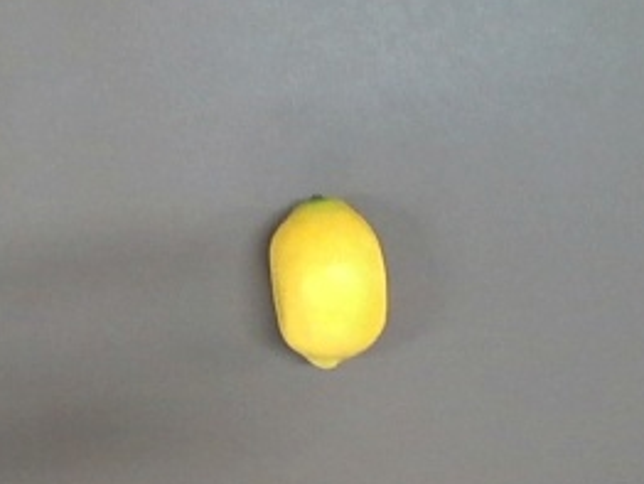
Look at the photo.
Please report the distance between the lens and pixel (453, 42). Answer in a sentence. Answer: The depth of pixel (453, 42) is 54.1 centimetres.
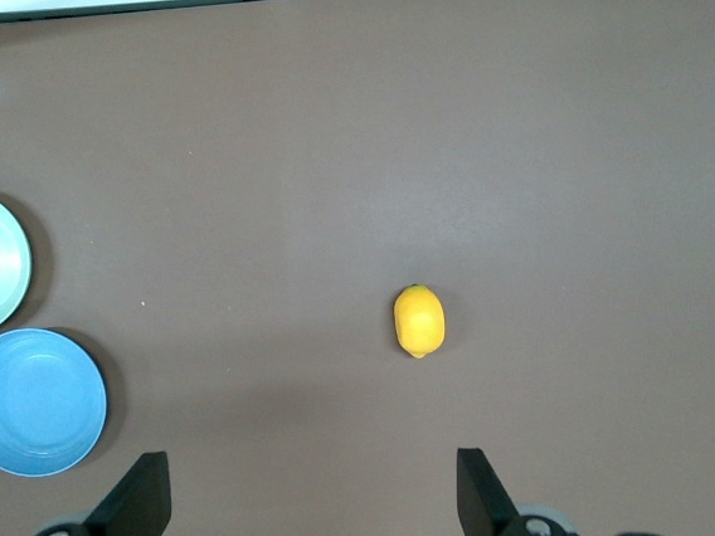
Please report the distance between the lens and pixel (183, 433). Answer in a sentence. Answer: The depth of pixel (183, 433) is 65.0 centimetres.
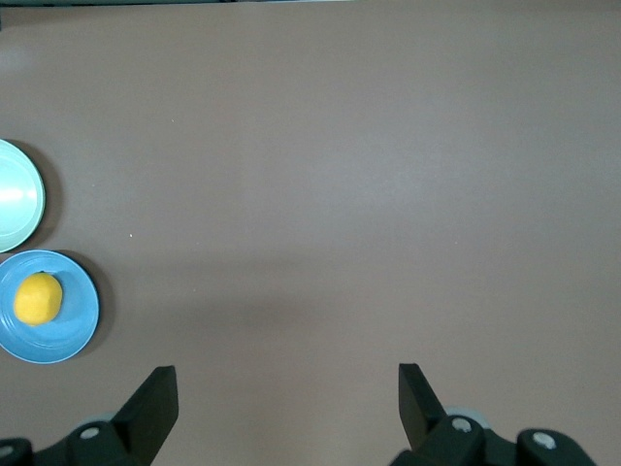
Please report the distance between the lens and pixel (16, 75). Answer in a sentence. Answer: The depth of pixel (16, 75) is 63.7 centimetres.
